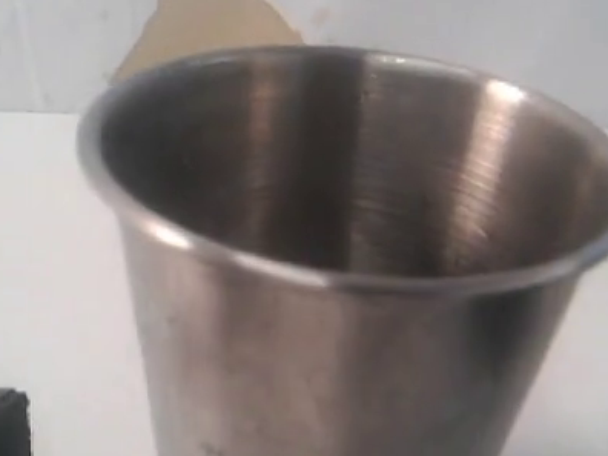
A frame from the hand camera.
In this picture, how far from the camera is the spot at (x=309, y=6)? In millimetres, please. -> I'd estimate 403 mm.
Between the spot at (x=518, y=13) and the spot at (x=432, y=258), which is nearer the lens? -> It looks like the spot at (x=432, y=258) is nearer.
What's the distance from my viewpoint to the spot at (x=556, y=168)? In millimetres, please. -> That's 136 mm.
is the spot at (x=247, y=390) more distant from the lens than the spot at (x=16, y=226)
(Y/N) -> N
